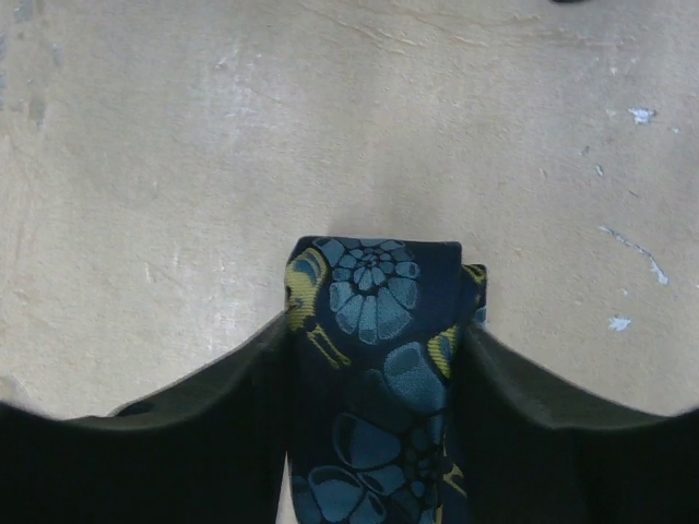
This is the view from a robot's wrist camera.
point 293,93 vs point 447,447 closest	point 447,447
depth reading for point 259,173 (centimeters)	17
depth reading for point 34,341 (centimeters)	18
